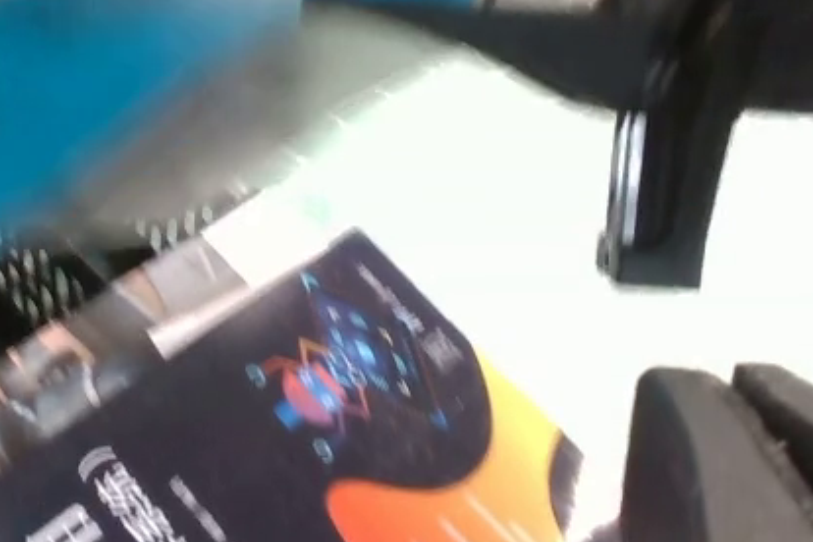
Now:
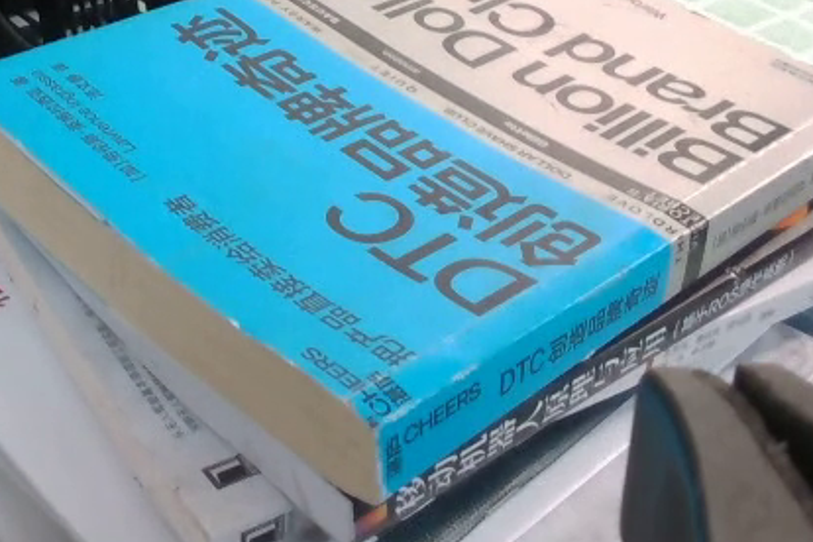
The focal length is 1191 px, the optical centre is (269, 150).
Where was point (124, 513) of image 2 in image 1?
out of view
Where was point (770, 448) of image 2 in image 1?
on the gripper
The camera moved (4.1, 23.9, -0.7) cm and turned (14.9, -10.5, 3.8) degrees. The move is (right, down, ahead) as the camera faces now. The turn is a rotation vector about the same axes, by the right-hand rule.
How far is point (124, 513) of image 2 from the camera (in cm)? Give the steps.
Same point in image 1: out of view, so can't triangulate
Estimated depth ~ 28.9 cm
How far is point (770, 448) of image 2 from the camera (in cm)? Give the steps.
Same point in image 1: it moves with the camera, so can't triangulate
Estimated depth ~ 9.4 cm
